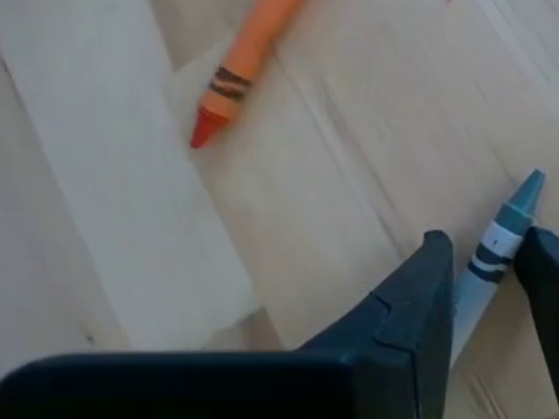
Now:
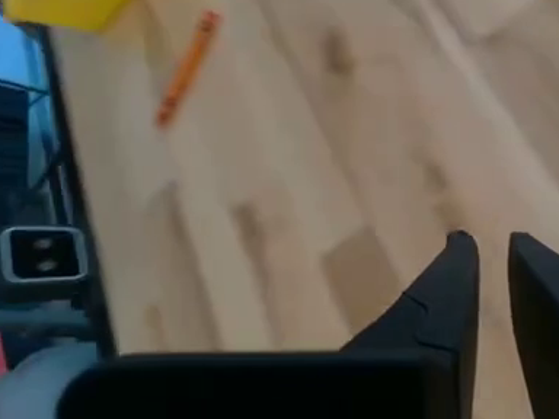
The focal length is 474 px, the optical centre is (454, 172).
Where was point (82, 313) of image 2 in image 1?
out of view
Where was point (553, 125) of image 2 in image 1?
out of view
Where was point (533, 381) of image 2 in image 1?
on the gripper
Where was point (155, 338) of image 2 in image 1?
out of view
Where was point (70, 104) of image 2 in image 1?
out of view
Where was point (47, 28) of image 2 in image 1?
out of view
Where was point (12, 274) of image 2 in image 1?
out of view
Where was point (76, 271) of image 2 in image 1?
out of view
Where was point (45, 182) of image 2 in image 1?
out of view
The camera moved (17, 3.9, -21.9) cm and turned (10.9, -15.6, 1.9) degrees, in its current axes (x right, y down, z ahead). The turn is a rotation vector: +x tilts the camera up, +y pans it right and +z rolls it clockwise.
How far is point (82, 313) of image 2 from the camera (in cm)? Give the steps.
In image 1: out of view, so can't triangulate
Estimated depth ~ 34.3 cm
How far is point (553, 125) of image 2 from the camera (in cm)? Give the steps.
In image 1: out of view, so can't triangulate
Estimated depth ~ 21.7 cm
